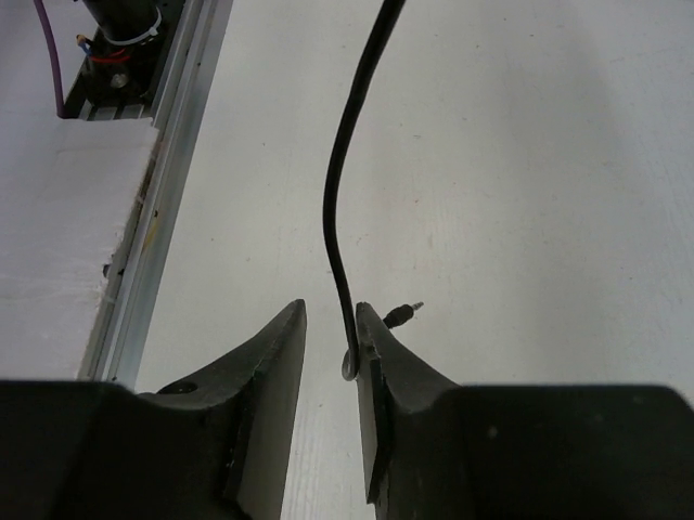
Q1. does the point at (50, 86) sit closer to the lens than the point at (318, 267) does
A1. No.

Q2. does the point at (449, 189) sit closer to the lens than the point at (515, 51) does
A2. Yes.

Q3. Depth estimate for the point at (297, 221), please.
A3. 34.0 centimetres.

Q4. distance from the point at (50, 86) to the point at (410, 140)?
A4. 40.5 centimetres.

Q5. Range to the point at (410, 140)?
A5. 36.3 centimetres.

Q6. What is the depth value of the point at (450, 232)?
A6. 31.9 centimetres.

